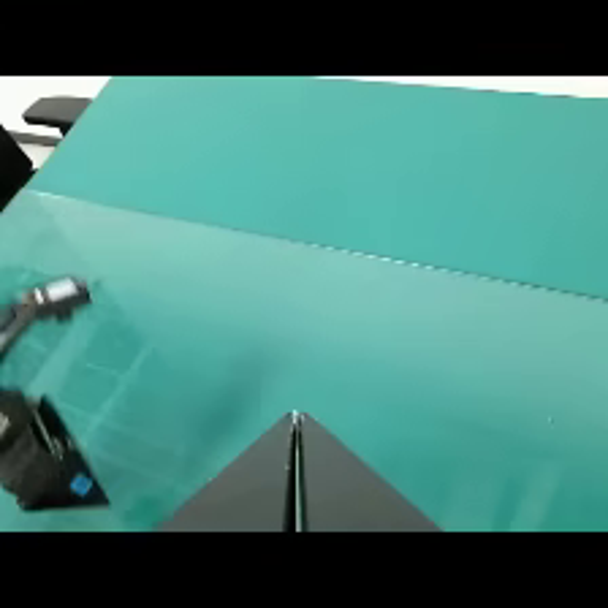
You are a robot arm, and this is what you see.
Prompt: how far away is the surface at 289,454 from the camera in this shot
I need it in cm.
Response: 13.8 cm.

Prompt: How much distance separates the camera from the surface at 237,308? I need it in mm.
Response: 752 mm.

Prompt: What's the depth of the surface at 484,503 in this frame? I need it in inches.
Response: 21.4 in.

